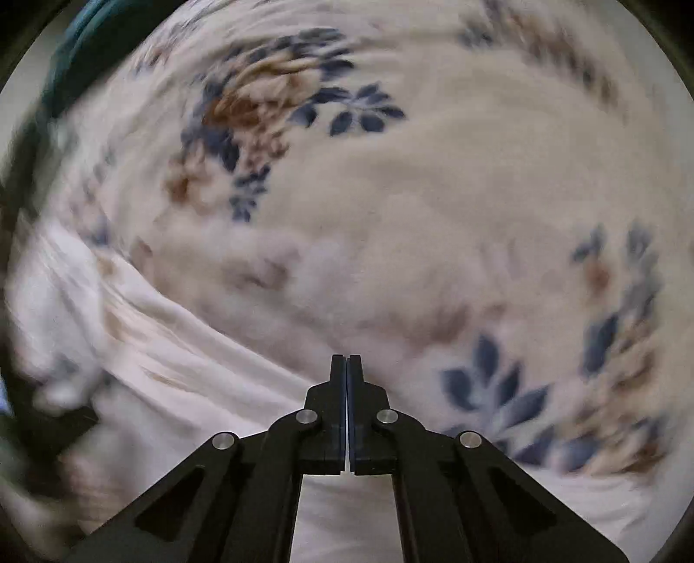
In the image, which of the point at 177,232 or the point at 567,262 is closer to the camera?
the point at 567,262

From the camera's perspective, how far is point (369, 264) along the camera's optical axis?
144 millimetres

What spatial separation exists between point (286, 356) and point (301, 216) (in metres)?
0.083

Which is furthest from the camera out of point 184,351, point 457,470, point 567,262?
point 184,351

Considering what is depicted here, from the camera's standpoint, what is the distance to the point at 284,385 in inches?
5.70

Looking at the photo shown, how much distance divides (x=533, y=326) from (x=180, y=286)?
9.22 inches

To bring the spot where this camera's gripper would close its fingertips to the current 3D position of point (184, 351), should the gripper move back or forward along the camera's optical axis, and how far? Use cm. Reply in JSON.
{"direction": "forward", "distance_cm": 3.0}

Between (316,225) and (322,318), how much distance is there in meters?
0.054

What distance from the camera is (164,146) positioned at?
0.620ft

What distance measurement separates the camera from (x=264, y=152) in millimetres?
163

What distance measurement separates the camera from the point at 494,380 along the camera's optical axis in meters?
0.128

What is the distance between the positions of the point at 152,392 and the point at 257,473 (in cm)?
17.3

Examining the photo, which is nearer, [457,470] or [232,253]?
[457,470]

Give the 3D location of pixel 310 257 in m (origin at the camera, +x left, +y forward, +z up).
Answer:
(0.020, 0.151, 0.020)

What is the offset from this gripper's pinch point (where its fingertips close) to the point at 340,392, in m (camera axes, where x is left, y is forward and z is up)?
(0.003, -0.034, -0.001)

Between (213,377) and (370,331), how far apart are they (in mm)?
106

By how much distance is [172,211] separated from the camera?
178 mm

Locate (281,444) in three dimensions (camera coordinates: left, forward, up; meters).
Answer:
(0.018, 0.065, -0.043)

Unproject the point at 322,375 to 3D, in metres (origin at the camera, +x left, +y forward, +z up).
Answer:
(0.013, 0.144, -0.046)

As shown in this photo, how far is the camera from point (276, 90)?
16.5cm

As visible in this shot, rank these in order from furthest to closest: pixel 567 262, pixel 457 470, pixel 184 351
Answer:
pixel 184 351, pixel 567 262, pixel 457 470

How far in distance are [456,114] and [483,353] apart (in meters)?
0.151

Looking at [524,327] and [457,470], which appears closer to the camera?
[457,470]

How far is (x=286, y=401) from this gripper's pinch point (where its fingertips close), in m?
0.045

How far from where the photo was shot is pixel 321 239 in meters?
0.150

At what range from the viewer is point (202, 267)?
0.166 m

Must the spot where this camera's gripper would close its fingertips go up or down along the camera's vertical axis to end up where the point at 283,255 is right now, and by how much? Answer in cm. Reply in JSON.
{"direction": "up", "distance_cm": 5.9}
